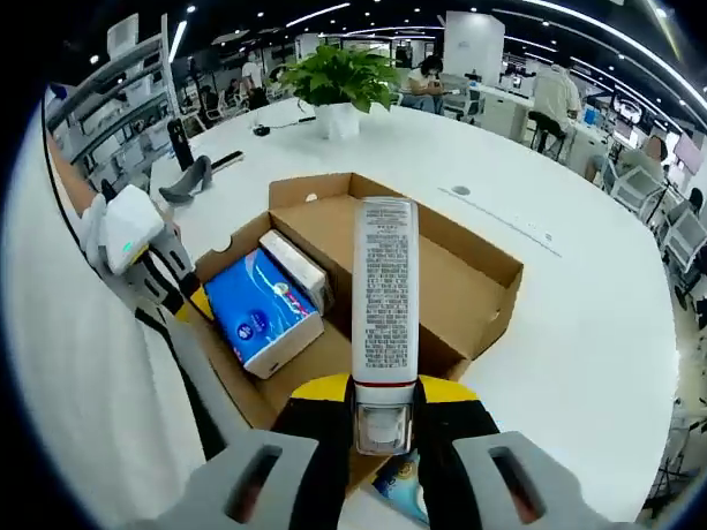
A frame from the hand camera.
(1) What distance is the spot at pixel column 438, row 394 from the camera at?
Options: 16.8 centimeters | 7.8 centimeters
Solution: 7.8 centimeters
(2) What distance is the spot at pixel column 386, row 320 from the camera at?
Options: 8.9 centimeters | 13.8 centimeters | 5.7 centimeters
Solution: 8.9 centimeters
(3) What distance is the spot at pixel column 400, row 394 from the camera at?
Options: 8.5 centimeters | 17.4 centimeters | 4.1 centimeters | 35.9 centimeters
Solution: 8.5 centimeters
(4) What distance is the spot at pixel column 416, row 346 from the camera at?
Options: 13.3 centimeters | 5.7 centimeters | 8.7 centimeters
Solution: 8.7 centimeters
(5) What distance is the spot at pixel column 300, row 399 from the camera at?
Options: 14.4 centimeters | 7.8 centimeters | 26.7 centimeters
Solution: 7.8 centimeters
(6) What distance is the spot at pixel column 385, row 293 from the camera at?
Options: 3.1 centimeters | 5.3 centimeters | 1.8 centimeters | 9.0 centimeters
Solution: 9.0 centimeters
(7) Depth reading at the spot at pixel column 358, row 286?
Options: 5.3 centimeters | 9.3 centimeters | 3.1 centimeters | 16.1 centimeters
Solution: 9.3 centimeters
